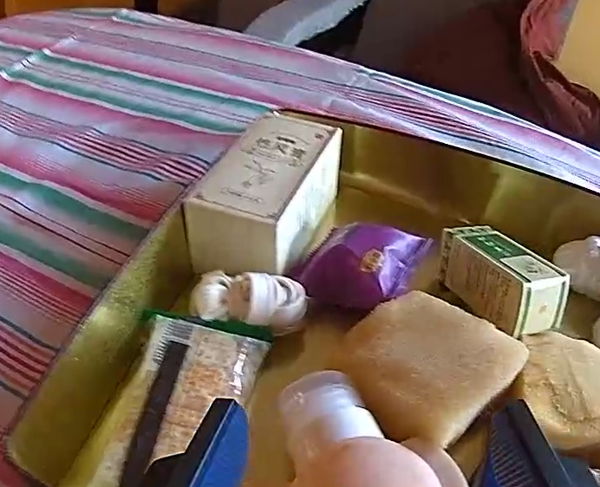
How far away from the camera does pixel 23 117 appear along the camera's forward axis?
0.407 meters

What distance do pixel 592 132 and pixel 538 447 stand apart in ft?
2.248

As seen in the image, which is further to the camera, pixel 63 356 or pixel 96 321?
pixel 96 321

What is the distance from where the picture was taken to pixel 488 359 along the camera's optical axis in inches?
8.10

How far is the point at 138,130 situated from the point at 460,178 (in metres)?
0.245

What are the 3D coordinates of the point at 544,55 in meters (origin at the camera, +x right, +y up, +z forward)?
(0.379, 0.304, 0.746)

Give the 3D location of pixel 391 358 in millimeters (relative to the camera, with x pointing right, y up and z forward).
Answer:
(37, -47, 211)

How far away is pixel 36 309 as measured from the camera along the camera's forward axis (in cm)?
25.8

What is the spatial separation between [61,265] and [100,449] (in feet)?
0.439

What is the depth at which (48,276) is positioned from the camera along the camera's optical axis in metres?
0.277

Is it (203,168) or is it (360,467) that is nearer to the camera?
(360,467)

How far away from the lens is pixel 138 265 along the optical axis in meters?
0.229

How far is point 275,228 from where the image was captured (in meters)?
0.249

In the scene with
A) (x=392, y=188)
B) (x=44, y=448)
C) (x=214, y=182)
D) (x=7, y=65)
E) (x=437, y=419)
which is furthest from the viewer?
(x=7, y=65)

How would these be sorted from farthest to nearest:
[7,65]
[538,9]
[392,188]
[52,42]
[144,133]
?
[538,9], [52,42], [7,65], [144,133], [392,188]

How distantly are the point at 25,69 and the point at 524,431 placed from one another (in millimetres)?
549

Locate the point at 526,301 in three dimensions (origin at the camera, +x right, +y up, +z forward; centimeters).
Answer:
(10.2, -2.6, 22.6)

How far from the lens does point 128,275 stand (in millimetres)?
222

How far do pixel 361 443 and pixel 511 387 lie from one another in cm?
7.6

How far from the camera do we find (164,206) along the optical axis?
332 millimetres

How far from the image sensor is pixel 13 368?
229 mm

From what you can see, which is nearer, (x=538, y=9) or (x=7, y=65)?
(x=7, y=65)

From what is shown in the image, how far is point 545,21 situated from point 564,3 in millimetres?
100
